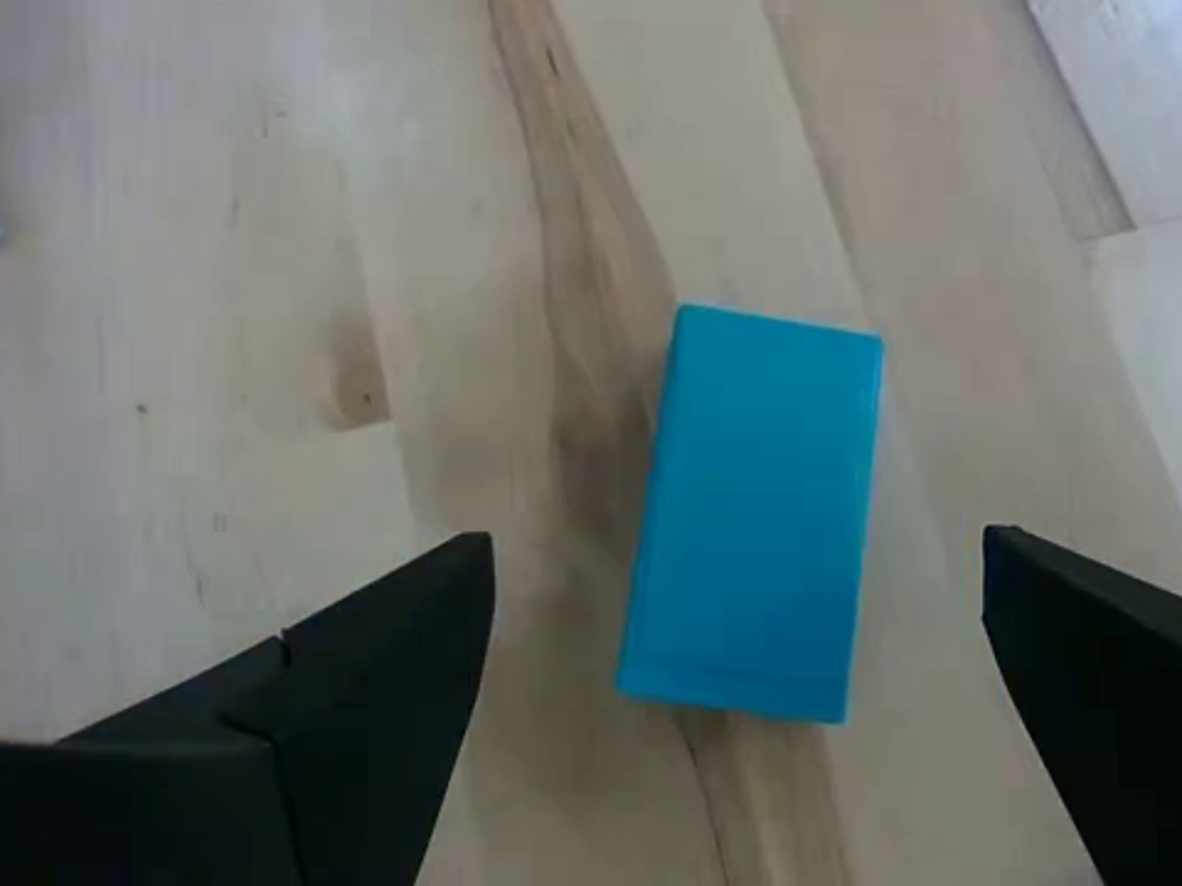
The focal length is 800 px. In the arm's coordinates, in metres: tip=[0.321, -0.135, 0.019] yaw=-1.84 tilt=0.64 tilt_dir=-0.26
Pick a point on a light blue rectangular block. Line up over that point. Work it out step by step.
Light blue rectangular block: pixel (754, 513)
Where the gripper would land: (748, 584)
Error right in the picture ≈ 0.002 m
Error up in the picture ≈ 0.012 m
Picture right, in the arm's axes = (cos(yaw), sin(yaw)) = (cos(-1.84), sin(-1.84)) = (-0.266, -0.964)
Picture up, in the arm's axes = (-sin(yaw), cos(yaw)) = (0.964, -0.266)
Move = error right · picture right + error up · picture up = 0.002 · (-0.266, -0.964) + 0.012 · (0.964, -0.266) = (0.011, -0.005) m
New position = tip + move = (0.321, -0.135) + (0.011, -0.005) = (0.332, -0.140) m
Distance to move = √(0.011² + (-0.005)²) = 0.012 m
Lined up before the move (within 0.02 m)? 0.012 < 0.02, so yes
